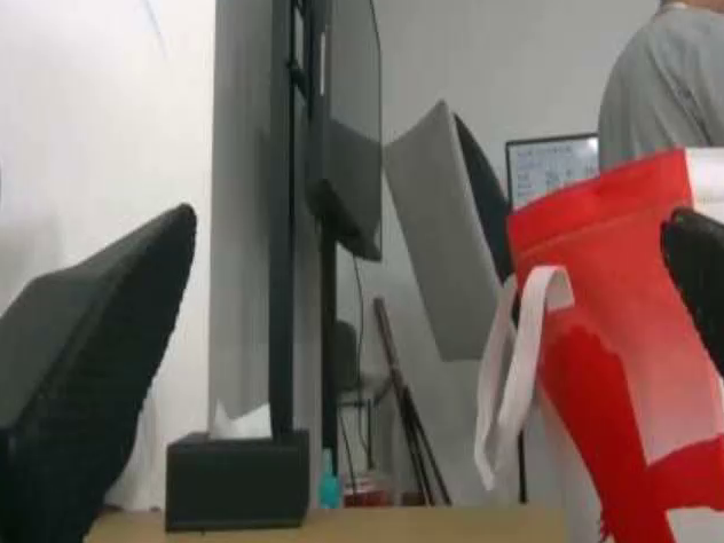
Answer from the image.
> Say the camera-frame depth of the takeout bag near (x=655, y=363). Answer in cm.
30.5cm or so.
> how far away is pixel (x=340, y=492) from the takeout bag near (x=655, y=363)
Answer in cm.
My estimate is 106.4cm.
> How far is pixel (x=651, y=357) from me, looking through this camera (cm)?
The camera is 30.6cm from pixel (x=651, y=357).
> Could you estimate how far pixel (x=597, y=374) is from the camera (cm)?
I'd estimate 32.7cm.
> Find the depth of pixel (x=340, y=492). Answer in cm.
129.2cm, roughly.
